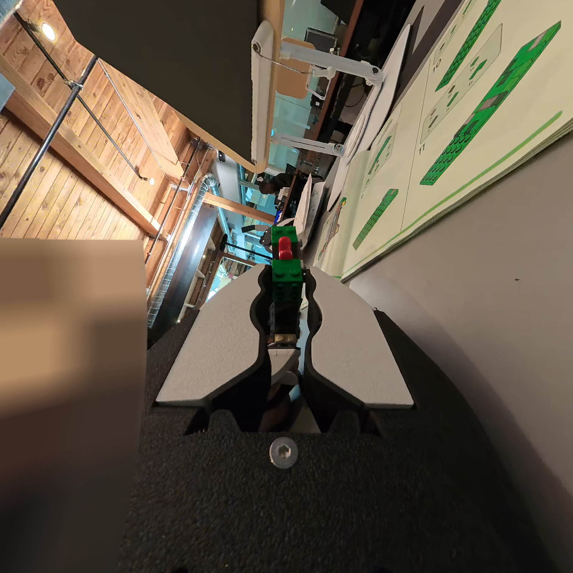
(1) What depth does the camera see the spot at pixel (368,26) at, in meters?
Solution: About 1.215 meters.
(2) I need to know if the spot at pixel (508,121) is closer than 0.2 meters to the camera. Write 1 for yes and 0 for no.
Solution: 1
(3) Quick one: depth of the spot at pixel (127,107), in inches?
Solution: Around 136.1 inches.
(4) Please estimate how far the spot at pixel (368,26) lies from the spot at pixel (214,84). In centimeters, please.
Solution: It's about 140.8 centimeters.
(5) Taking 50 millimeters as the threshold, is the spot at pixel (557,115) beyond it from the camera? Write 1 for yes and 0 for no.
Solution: 1
